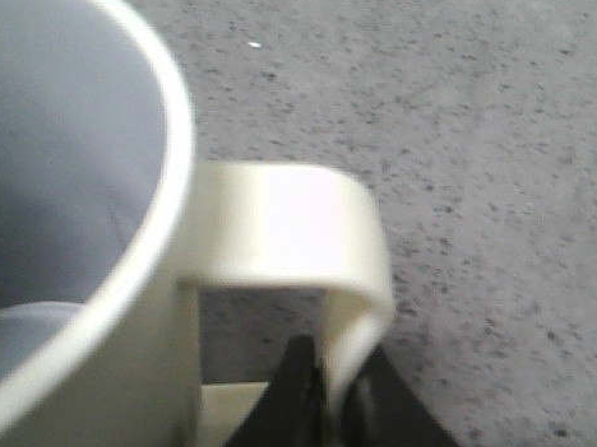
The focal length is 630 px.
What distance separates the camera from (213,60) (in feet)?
0.827

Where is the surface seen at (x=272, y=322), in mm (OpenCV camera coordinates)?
(-7, 26, 168)

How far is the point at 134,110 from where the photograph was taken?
96mm

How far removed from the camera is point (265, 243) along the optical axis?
8.1 cm

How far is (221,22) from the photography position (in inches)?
10.70

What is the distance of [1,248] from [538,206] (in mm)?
152

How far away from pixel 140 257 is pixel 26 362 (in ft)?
0.327

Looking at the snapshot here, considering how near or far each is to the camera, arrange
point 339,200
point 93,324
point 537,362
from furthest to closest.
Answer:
point 537,362
point 339,200
point 93,324

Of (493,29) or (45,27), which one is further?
(493,29)

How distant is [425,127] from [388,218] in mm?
48

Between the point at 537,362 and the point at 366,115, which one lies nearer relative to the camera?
the point at 537,362

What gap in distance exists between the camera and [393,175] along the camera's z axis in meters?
0.207

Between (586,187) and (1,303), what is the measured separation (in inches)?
6.86

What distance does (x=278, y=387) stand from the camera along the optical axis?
0.303ft

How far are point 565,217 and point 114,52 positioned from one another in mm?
152

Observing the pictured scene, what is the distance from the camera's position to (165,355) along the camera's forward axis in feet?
0.264

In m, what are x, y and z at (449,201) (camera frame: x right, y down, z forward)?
(0.048, -0.007, 0.198)

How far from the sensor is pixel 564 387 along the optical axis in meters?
0.155

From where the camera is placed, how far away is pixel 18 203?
13.2cm

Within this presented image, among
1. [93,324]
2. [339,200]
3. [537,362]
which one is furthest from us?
[537,362]

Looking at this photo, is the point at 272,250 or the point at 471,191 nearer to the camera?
the point at 272,250

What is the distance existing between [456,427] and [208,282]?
0.094 meters

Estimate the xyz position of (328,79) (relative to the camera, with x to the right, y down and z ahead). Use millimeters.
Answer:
(12, -56, 244)
